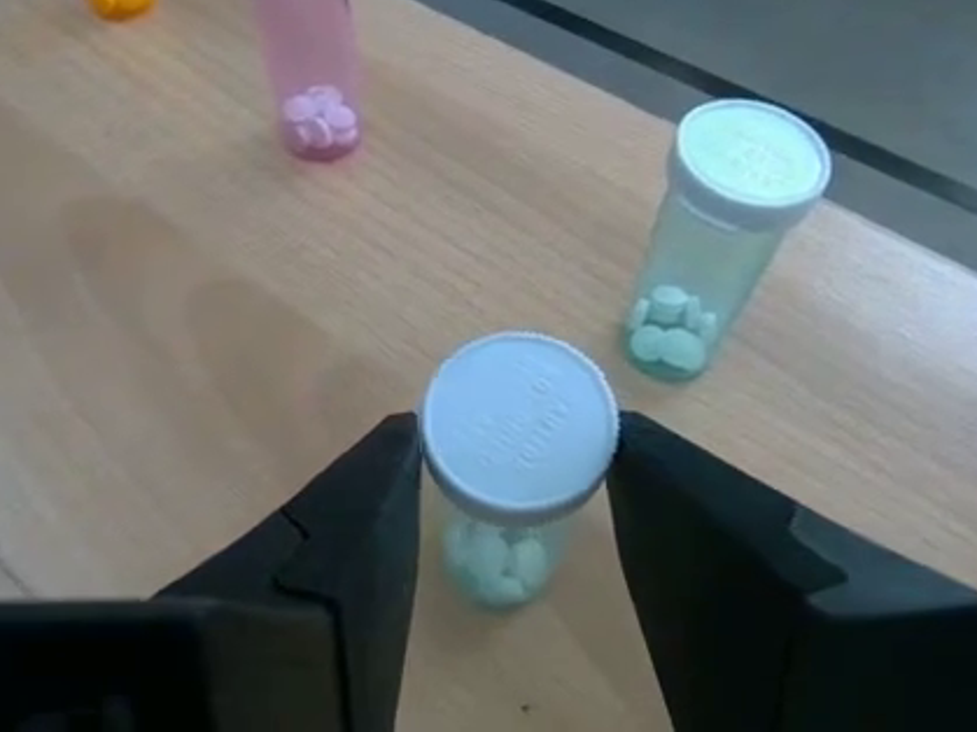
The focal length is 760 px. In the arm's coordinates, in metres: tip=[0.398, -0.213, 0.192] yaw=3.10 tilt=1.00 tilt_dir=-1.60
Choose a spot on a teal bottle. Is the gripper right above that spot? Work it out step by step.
Teal bottle: at (509, 472)
Spot straight below the gripper: (527, 440)
Error right in the picture ~ -0.004 m
Error up in the picture ~ -0.009 m
Picture right, in the arm's axes = (cos(yaw), sin(yaw)) = (cos(3.10), sin(3.10)) = (-0.999, 0.042)
Picture up, in the arm's axes = (-sin(yaw), cos(yaw)) = (-0.042, -0.999)
Move = error right * picture right + error up * picture up = -0.004 * (-0.999, 0.042) + (-0.009) * (-0.042, -0.999) = (0.004, 0.009) m
New position = tip + move = (0.398, -0.213) + (0.004, 0.009) = (0.402, -0.204) m
Length of the move = sqrt(0.004**2 + 0.009**2) = 0.010 m
Lined up (within 0.02 m)? 0.010 < 0.02, so yes
